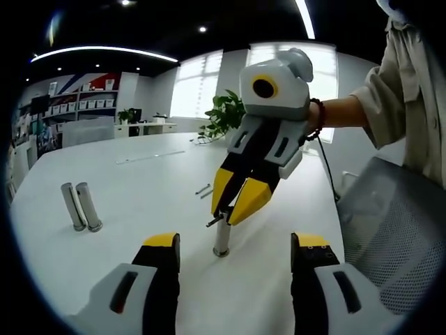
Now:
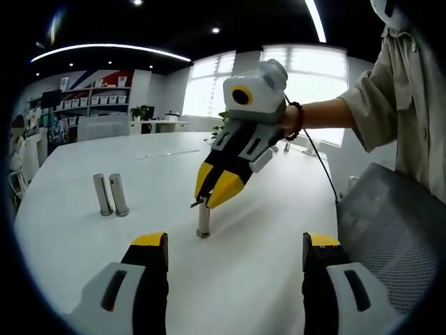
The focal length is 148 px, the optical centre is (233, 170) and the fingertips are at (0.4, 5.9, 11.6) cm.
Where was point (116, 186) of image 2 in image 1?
[84, 197]
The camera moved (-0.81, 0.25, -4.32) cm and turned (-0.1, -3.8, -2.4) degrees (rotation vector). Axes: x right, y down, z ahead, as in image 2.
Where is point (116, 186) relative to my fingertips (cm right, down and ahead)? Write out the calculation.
In image 1: (84, 197)
Lens distortion: too large to triangulate
Depth ≈ 16.4 cm
Right of the camera ≈ -16.9 cm
Down from the camera ≈ 2.3 cm
Offset = (right, down, depth) - fingertips = (-16.9, 2.3, 16.4) - (0.4, 5.9, 11.6) = (-17.3, -3.6, 4.8) cm
Would the fingertips close on that exact spot? no
